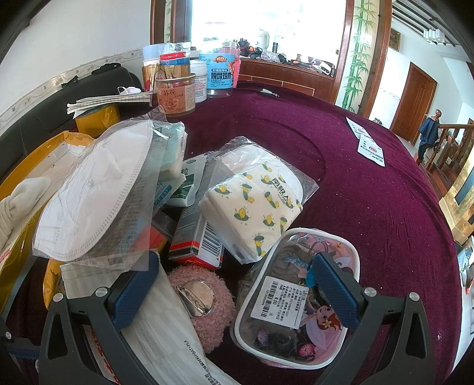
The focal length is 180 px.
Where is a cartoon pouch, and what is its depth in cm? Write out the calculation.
Position in the image: (249, 209)
Edge pixels: (230, 177), (275, 242)
Size in pixels = √((275 - 230)² + (242 - 177)²) = 79 px
Physical size ≈ 5.3 cm
Distance from the camera = focal length × physical size / size in pixels = 180 × 5.3 / 79 = 12.1 cm
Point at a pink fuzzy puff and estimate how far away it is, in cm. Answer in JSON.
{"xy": [209, 326], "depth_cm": 8.5}
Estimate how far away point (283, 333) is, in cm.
7.8
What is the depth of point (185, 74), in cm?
27.7
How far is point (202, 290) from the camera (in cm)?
9.5
